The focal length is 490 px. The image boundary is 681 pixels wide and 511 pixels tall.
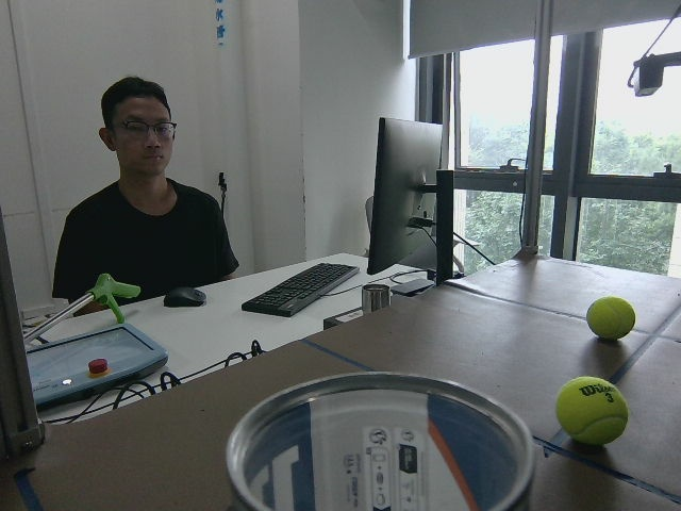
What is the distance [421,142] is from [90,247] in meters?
0.889

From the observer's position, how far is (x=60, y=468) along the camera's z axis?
0.479 m

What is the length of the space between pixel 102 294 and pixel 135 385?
33.7cm

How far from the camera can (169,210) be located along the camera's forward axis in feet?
4.618

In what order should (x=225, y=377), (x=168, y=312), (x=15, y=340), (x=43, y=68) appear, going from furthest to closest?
(x=43, y=68) > (x=168, y=312) > (x=225, y=377) > (x=15, y=340)

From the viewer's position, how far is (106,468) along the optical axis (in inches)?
18.85

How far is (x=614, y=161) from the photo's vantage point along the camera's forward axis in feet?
8.047

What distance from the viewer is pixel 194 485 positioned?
0.456 meters

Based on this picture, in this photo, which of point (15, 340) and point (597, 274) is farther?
point (597, 274)

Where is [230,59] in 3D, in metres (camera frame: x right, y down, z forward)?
(-0.547, -0.986, 2.448)

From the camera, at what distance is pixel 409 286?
51.51 inches

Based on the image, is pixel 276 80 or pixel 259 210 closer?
pixel 276 80

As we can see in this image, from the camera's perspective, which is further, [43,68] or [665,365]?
[43,68]

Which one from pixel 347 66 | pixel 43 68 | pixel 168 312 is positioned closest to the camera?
pixel 168 312

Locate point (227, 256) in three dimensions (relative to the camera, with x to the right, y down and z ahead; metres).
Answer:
(-0.360, -0.007, 1.566)

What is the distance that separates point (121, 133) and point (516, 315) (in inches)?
41.08

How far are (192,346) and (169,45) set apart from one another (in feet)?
6.695

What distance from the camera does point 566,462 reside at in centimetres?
48.1

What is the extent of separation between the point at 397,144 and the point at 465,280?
1.099ft

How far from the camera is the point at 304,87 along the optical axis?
232.1cm

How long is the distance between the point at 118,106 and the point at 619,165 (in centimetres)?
227.7

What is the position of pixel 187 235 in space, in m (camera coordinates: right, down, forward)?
(-0.446, -0.066, 1.441)

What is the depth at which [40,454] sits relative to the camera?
500mm
